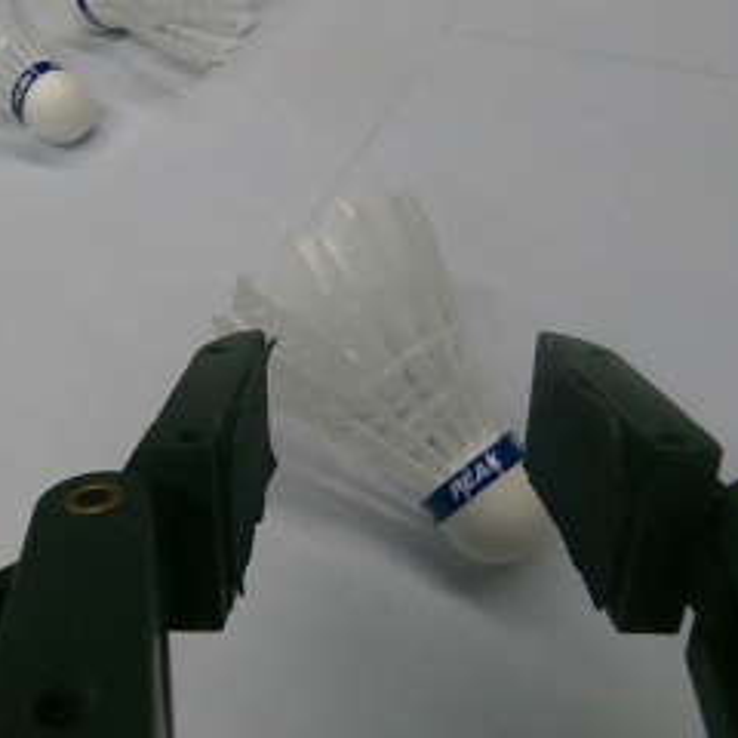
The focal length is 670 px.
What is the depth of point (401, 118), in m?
0.24
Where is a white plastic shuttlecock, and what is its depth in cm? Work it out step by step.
Position in the image: (349, 299)
Edges: (297, 236), (527, 555)
Size in pixels = √((527 - 297)² + (555 - 236)²) = 393 px
Actual size ≈ 8.2 cm
Depth = focal length × actual size / size in pixels = 670 × 8.2 / 393 = 14.0 cm
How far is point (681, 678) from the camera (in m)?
0.14
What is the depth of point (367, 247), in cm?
13.8
